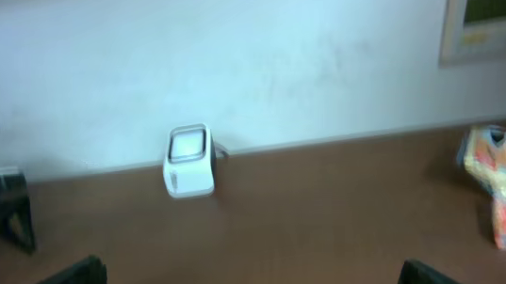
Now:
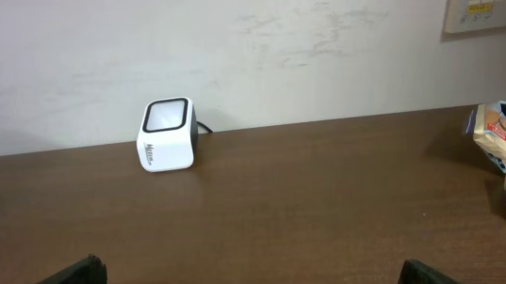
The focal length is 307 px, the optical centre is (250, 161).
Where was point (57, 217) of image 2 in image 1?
[99, 242]
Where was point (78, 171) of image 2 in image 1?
[111, 195]
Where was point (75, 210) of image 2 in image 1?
[114, 234]
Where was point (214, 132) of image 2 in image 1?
[230, 155]
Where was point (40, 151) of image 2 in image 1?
[73, 175]
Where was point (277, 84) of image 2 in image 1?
[287, 109]
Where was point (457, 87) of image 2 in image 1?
[456, 107]
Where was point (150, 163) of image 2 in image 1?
[175, 190]
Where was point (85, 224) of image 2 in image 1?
[124, 248]
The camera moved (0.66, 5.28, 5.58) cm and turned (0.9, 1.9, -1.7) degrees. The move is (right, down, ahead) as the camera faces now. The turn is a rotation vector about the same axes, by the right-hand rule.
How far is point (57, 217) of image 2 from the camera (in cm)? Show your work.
Match in image 1: (99, 242)
Lens distortion: small
With the camera's turn undone = (99, 242) rotated by (-0.9, -1.9, 1.7) degrees = (83, 244)
Shift in y = 244 - 217 = 27 px
Pixels from centre = 244 - 161 = 83 px
Depth = (focal length * move down - pixels from centre * move ahead) / shift = (307 * 5.28 - 83 * 5.58) / 27 = (1620.96 - 463.14) / 27 = 1157.82 / 27 = 42.9 cm
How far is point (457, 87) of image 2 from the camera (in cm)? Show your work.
Match in image 1: (456, 107)
Lens distortion: small
With the camera's turn undone = (456, 107) rotated by (-0.9, -1.9, 1.7) degrees = (442, 119)
Shift in y = 119 - 87 = 32 px
Pixels from centre = 119 - 161 = -42 px
Depth = (focal length * move down - pixels from centre * move ahead) / shift = (307 * 5.28 - (-42) * 5.58) / 32 = (1620.96 - (-234.36)) / 32 = 1855.32 / 32 = 58.0 cm
